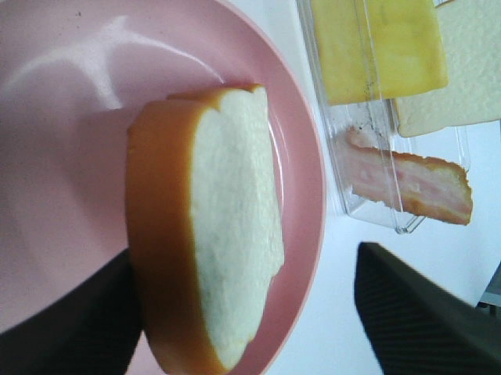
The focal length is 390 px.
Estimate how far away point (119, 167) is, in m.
0.182
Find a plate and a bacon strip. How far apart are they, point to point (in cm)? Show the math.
Plate: pixel (84, 62), depth ~ 16.7 cm
Bacon strip: pixel (434, 187), depth ~ 24.2 cm
Gap in the image plane ~ 19.5 cm
Depth gap = 24.2 - 16.7 = 7.5 cm
Total distance = sqrt(gap in the image plane**2 + depth gap**2) = sqrt(19.5**2 + 7.5**2) = 20.9 cm
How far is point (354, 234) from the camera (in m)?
0.327
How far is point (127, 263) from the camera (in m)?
0.103
